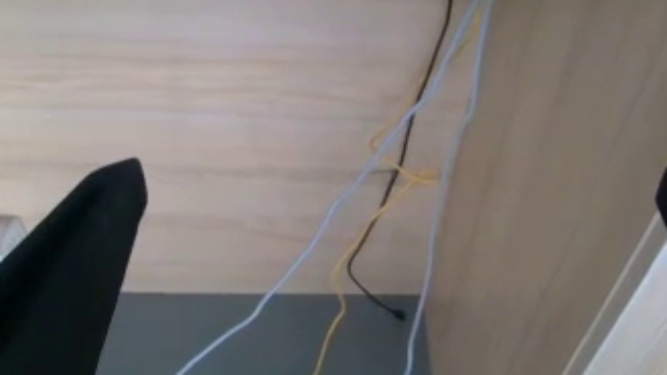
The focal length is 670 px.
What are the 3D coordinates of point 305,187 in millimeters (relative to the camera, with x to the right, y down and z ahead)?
(-39, 3, 1091)

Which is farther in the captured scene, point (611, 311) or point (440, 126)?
point (440, 126)

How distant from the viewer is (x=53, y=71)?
950mm

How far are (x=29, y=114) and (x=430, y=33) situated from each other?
574 millimetres

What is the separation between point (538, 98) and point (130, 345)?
85.3cm

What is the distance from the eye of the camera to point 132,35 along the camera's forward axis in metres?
0.91

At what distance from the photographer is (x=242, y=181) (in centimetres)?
108.8

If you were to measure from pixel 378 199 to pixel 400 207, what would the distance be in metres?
0.04

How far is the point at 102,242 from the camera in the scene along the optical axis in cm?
11.5

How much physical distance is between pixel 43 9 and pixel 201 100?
0.23m

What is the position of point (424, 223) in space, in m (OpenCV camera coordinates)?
(0.156, 0.063, 1.138)

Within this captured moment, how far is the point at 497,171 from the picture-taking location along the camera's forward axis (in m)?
0.82

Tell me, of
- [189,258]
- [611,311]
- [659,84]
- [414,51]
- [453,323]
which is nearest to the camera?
[659,84]

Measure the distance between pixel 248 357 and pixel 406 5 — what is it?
2.182 ft

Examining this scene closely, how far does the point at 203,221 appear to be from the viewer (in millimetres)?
1153

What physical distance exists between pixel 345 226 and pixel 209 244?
0.24m

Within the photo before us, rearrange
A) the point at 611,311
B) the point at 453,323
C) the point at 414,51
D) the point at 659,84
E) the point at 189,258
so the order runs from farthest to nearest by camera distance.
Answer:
the point at 189,258, the point at 453,323, the point at 414,51, the point at 611,311, the point at 659,84

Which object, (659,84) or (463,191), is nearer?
(659,84)

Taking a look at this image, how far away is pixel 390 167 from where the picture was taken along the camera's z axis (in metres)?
1.05

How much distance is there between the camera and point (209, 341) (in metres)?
1.22

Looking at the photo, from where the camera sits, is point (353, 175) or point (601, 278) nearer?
point (601, 278)

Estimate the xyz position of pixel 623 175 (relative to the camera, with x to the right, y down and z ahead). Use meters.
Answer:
(0.213, -0.008, 0.496)

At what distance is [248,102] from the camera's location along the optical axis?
38.55 inches
